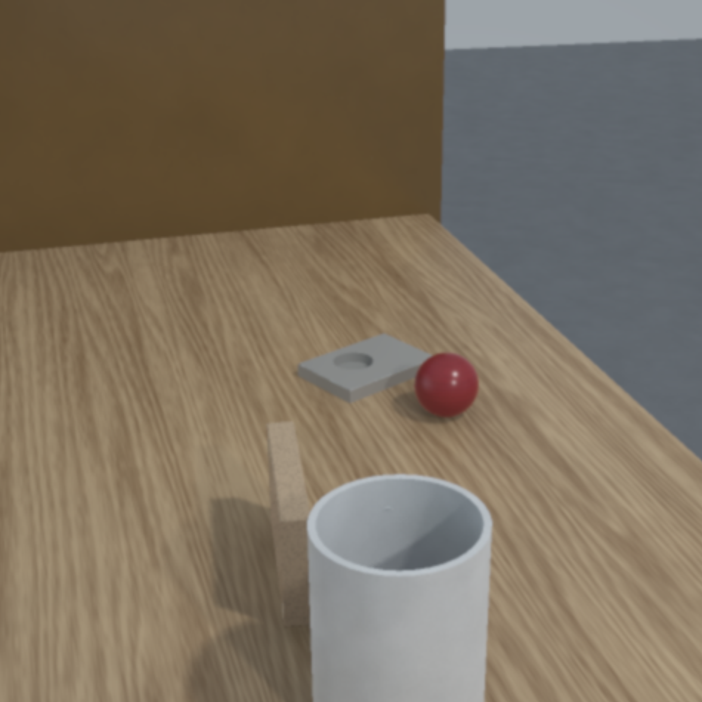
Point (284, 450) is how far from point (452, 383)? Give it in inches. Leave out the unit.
6

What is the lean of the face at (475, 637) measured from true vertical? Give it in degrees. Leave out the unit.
0

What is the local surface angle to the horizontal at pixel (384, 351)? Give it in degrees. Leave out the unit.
0

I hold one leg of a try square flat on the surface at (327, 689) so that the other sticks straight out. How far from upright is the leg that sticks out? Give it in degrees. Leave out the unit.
90

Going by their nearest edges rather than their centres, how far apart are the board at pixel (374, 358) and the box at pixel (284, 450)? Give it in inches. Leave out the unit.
5

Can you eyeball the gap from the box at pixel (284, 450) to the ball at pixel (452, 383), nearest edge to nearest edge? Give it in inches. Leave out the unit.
5

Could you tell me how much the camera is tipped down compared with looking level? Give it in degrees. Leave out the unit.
25

